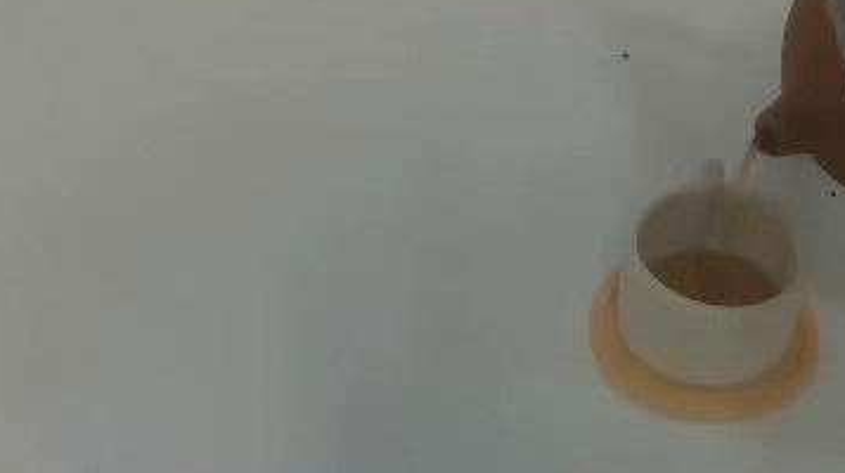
Operator: If I poke the cup on its left side, will it slide toward the centre of the photo?
Robot: no
Operator: Would rotating the camera to the right push the cup further from the centre of view?
Robot: no
